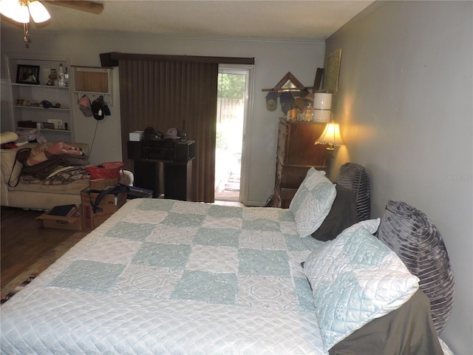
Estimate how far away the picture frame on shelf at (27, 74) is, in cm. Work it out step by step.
Edges: (16, 74), (39, 74)
True span ≈ 32.4 cm
Span in pixels = 39 - 16 = 23 px
Focal length ≈ 350 px
Depth = focal length · true span / span in pixels = 350 · 32.4 / 23 = 493.0 cm
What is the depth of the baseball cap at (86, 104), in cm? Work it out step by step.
Edges: (84, 94), (87, 117)
True span ≈ 31.8 cm
Span in pixels = √((87 - 84)² + (117 - 94)²) = 23 px
Depth = focal length · true span / span in pixels = 350 · 31.8 / 23 = 483.9 cm
